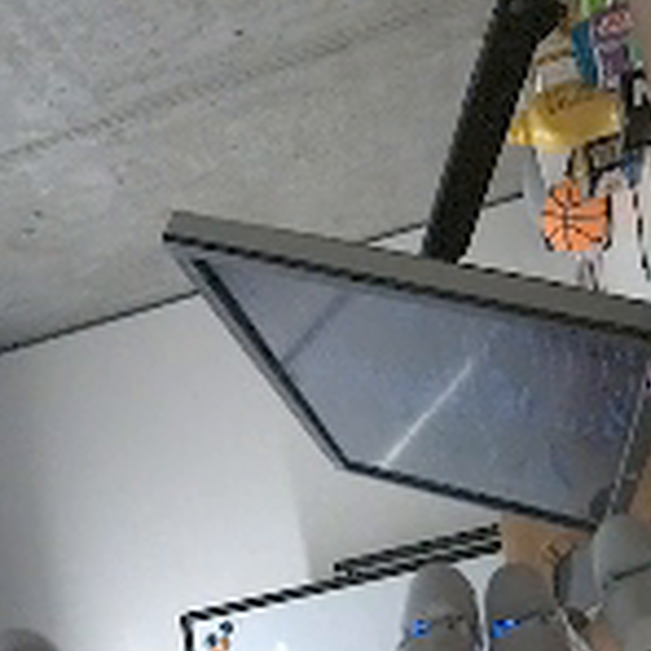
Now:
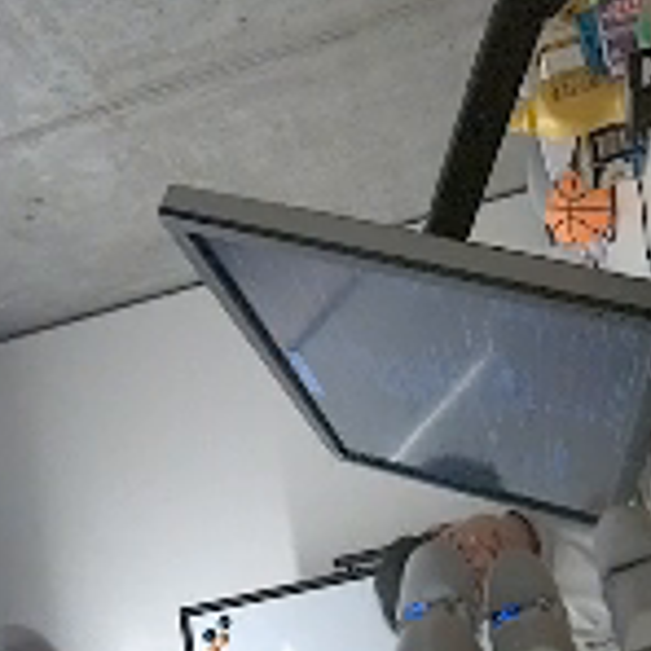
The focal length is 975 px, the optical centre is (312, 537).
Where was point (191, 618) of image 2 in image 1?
[195, 622]
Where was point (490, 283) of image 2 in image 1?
[485, 305]
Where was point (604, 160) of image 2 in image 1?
[600, 170]
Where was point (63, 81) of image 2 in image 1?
[62, 97]
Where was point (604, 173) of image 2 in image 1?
[600, 182]
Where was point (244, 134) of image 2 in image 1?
[241, 145]
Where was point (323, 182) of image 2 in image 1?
[320, 191]
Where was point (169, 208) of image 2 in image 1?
[173, 235]
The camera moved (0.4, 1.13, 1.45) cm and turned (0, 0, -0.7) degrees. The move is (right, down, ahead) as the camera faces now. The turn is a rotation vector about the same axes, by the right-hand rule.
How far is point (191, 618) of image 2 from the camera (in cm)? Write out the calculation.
In image 1: (195, 622)
Lens distortion: small, but non-square pixels can throw off triangulation
Depth ≈ 213.7 cm
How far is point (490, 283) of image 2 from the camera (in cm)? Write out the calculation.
In image 1: (485, 305)
Lens distortion: small, but non-square pixels can throw off triangulation
Depth ≈ 63.9 cm
